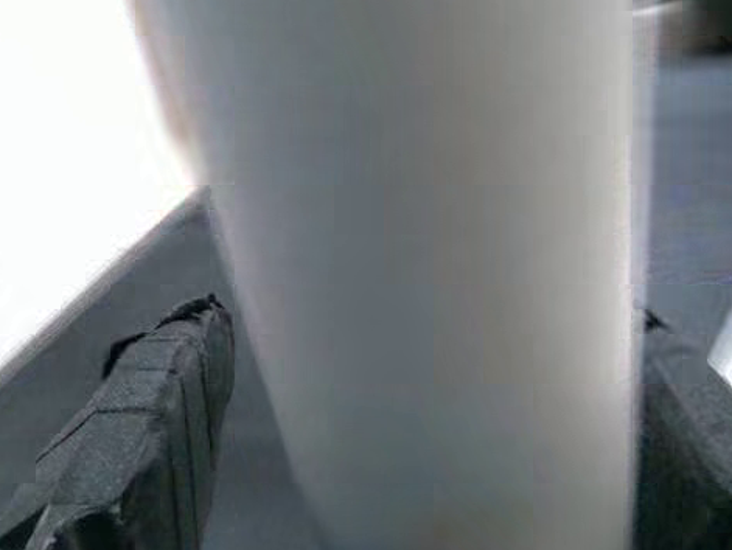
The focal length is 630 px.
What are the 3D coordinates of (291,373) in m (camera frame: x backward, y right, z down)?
(-0.064, -0.007, 0.010)

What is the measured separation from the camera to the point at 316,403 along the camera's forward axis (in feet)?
0.209

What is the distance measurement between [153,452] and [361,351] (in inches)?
1.01

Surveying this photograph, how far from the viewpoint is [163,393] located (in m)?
0.073

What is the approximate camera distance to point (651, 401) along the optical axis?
0.236ft

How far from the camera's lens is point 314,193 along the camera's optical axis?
0.054 m

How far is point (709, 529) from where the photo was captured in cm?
6.4

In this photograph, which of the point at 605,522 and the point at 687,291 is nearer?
the point at 605,522

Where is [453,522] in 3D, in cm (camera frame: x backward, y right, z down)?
(-6.5, 0.9, 2.5)

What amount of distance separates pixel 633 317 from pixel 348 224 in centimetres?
3.3

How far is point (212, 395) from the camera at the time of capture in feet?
0.294

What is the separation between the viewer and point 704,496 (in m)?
0.064

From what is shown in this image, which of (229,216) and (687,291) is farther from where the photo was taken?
(687,291)

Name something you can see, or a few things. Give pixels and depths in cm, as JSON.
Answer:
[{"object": "leg", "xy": [428, 196], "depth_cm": 5.2}]

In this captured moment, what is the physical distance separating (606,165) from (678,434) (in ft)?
0.099

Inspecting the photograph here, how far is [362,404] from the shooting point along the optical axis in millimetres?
62
